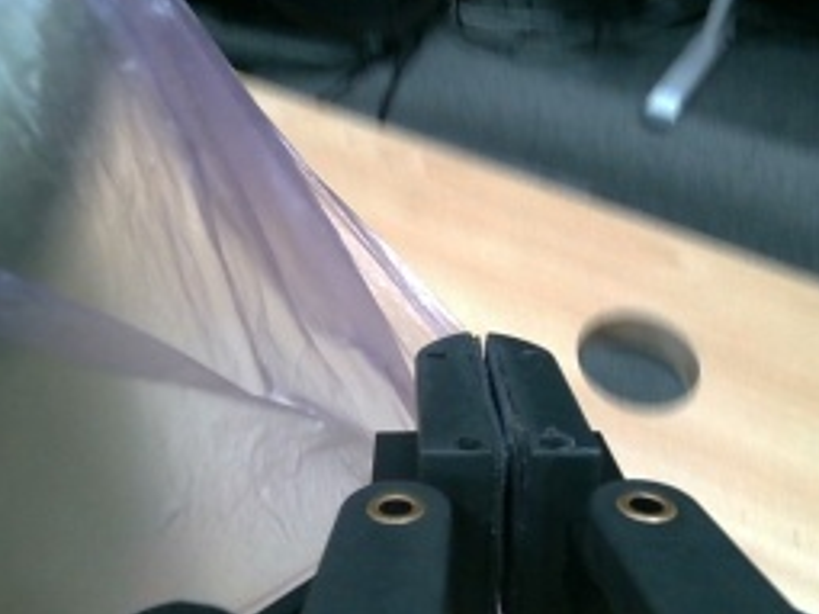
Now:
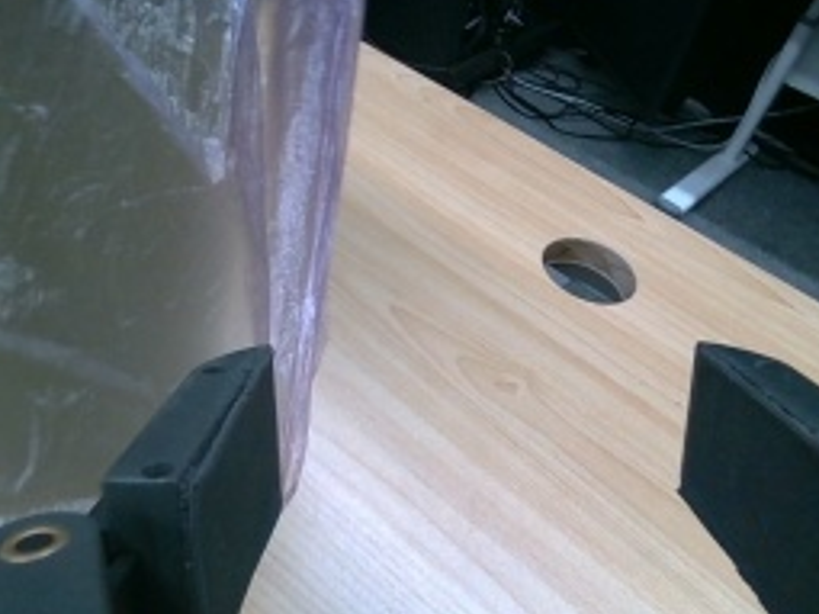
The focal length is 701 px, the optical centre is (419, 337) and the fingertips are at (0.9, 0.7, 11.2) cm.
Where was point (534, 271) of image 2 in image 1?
[575, 390]
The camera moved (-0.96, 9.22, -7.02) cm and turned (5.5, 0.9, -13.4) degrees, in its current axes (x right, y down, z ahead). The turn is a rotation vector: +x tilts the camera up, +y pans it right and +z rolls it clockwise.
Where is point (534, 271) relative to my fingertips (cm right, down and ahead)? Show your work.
In image 1: (575, 390)
Lens distortion: small
With the camera's turn undone = (575, 390) rotated by (-5.5, -0.9, 13.4) degrees = (541, 492)
Parallax in y = 492 - 271 = 221 px
Pixels from centre = 492 - 337 = 155 px
Depth = (focal length · move down - pixels from centre · move ahead) / parallax = (701 · 9.22 - 155 · (-7.02)) / 221 = (6463.22 - (-1088.1)) / 221 = 7551.32 / 221 = 34.2 cm
Right of the camera = (x - centre x) · depth / focal length = (534 - 419) · 34.2 / 701 = 5.6 cm
Down from the camera = (y - centre y) · depth / focal length = (271 - 337) · 34.2 / 701 = -3.2 cm
From the fingertips = (right, down, depth) - fingertips = (5.6, -3.2, 34.2) - (0.9, 0.7, 11.2) = (4.7, -3.9, 23.0) cm
Between the fingers? no
